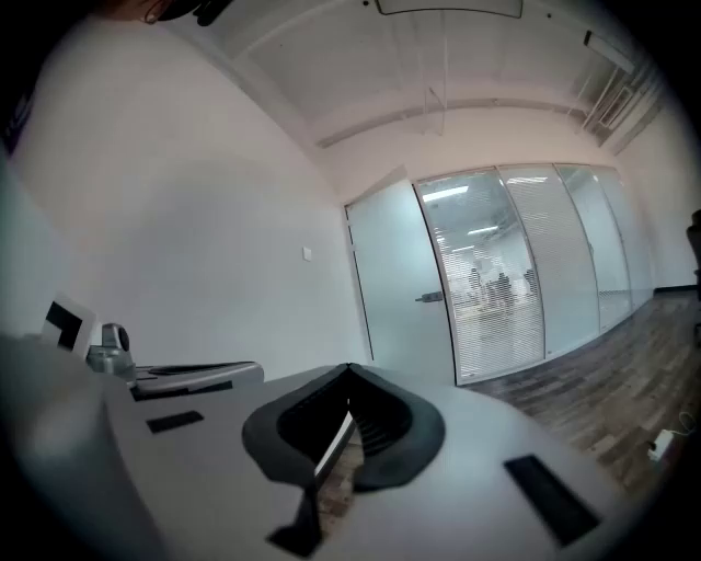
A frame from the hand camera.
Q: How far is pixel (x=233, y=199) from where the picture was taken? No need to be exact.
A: Estimated at 61 cm.
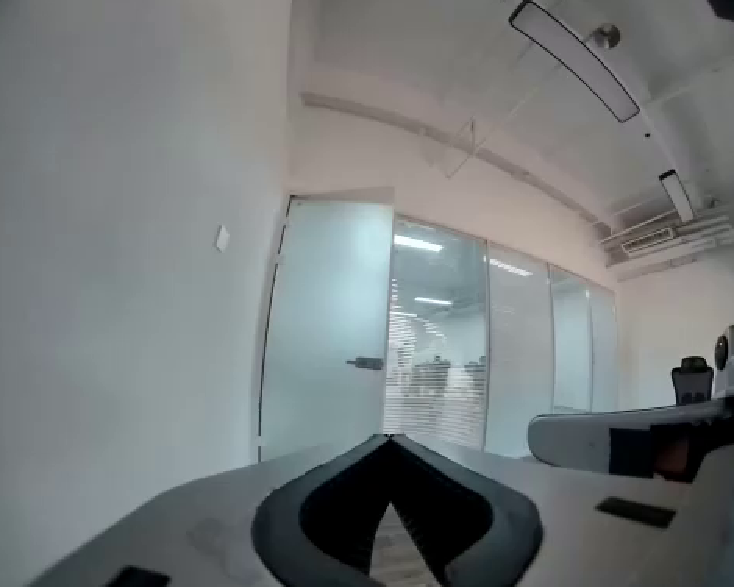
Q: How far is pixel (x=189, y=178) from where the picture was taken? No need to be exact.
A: Estimated at 57 cm.
